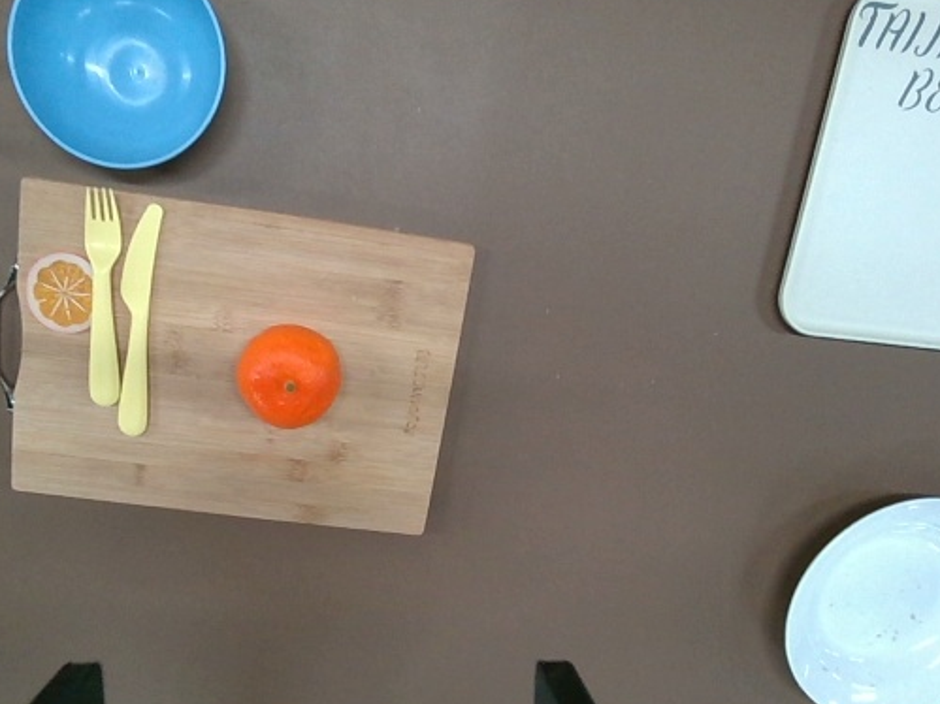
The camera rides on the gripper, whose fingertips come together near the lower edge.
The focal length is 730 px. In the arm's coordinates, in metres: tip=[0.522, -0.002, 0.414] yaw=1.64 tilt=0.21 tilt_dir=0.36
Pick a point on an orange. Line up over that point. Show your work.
Orange: pixel (289, 369)
Going straight down, the gripper lands at: (319, 338)
Gap right in the picture ≈ -0.022 m
Gap up in the picture ≈ -0.017 m
Picture right, in the arm's axes = (cos(yaw), sin(yaw)) = (cos(1.64), sin(1.64)) = (-0.069, 0.998)
Picture up, in the arm's axes = (-sin(yaw), cos(yaw)) = (-0.998, -0.069)
Move = gap right · picture right + gap up · picture up = -0.022 · (-0.069, 0.998) + (-0.017) · (-0.998, -0.069) = (0.018, -0.021) m
Goal = tip + move = (0.522, -0.002) + (0.018, -0.021) = (0.540, -0.023) m
Length of the move = √(0.018² + (-0.021)²) = 0.028 m
Lined up before the move (within 0.02 m)? 0.028 ≥ 0.02, so no
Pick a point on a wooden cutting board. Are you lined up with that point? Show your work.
Wooden cutting board: pixel (242, 272)
Going straight down, the gripper lands at: (319, 338)
Gap right in the picture ≈ -0.056 m
Gap up in the picture ≈ 0.045 m
Picture right, in the arm's axes = (cos(yaw), sin(yaw)) = (cos(1.64), sin(1.64)) = (-0.069, 0.998)
Picture up, in the arm's axes = (-sin(yaw), cos(yaw)) = (-0.998, -0.069)
Move = gap right · picture right + gap up · picture up = -0.056 · (-0.069, 0.998) + 0.045 · (-0.998, -0.069) = (-0.041, -0.059) m
Goal = tip + move = (0.522, -0.002) + (-0.041, -0.059) = (0.481, -0.061) m
Length of the move = √((-0.041)² + (-0.059)²) = 0.072 m
Lined up (within 0.02 m)? 0.072 ≥ 0.02, so no
